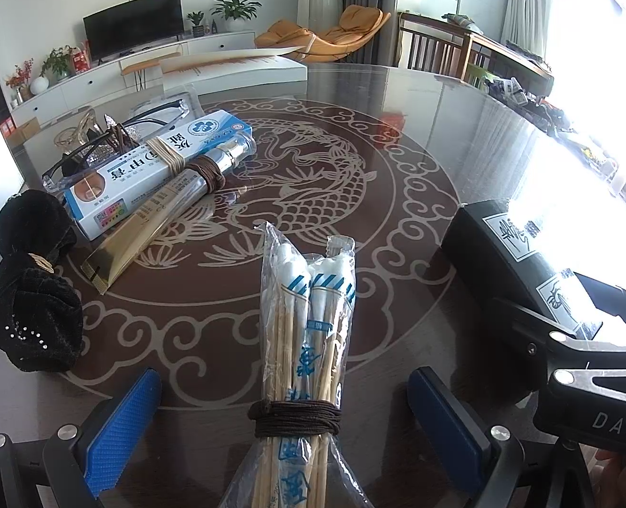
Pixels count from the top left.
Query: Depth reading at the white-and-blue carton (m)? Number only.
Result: 0.173
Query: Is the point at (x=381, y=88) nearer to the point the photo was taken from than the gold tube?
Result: No.
